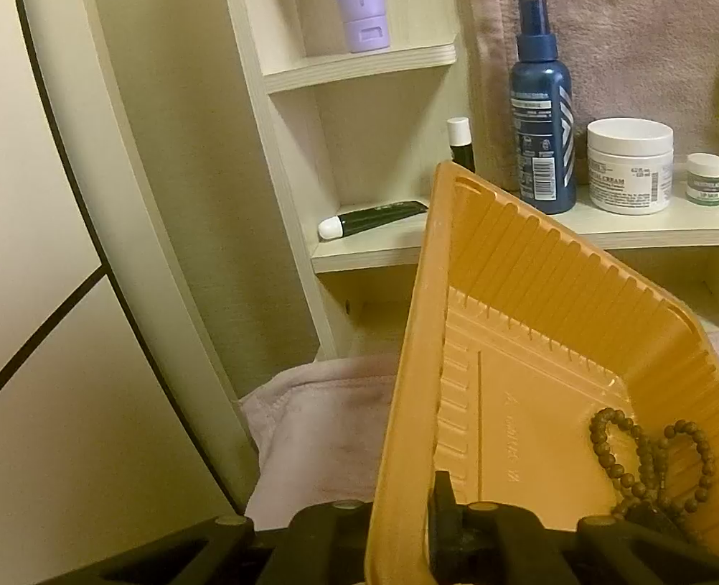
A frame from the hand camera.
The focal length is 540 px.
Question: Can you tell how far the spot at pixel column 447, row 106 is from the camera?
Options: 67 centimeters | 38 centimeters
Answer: 38 centimeters

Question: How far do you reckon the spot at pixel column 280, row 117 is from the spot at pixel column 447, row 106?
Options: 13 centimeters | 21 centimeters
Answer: 13 centimeters

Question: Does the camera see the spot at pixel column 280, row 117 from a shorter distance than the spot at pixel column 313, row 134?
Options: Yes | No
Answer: Yes

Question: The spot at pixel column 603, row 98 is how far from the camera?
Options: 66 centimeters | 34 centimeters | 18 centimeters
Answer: 34 centimeters

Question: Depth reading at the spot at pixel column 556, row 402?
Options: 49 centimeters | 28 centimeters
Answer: 28 centimeters

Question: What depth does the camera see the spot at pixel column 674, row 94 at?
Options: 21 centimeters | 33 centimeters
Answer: 33 centimeters

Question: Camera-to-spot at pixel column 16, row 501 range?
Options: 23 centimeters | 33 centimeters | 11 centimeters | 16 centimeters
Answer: 33 centimeters

